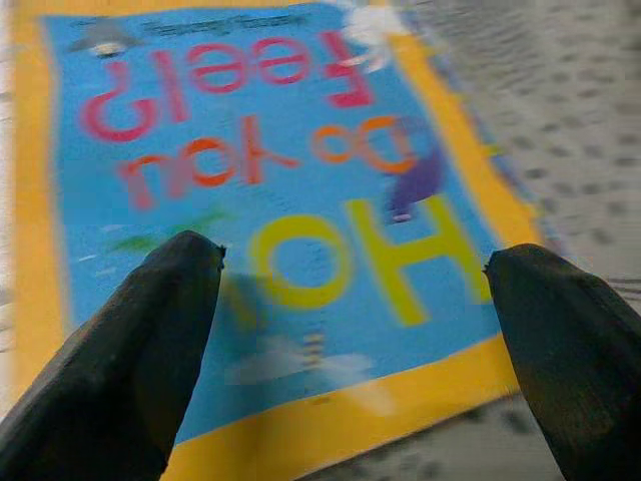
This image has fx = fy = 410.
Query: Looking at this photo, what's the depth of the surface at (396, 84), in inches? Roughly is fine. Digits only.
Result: 7
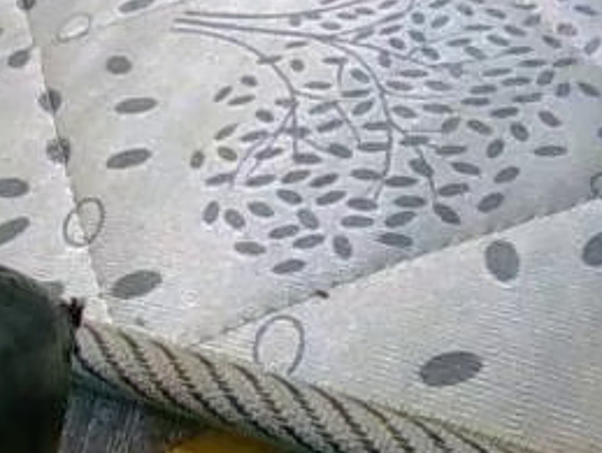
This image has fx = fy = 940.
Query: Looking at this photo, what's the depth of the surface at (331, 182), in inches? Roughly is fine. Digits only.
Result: 7
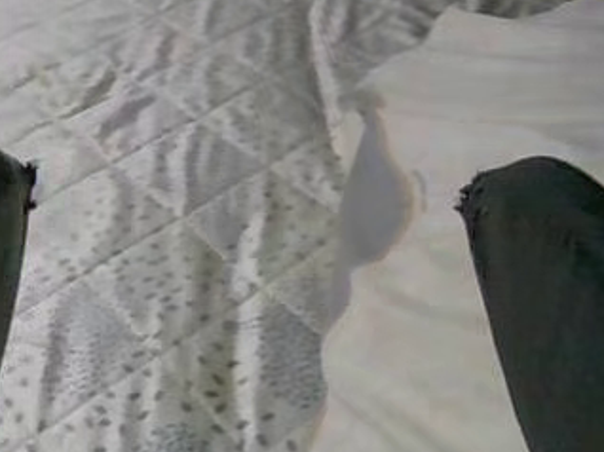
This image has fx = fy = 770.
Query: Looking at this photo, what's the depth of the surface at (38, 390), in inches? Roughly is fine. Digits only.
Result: 21
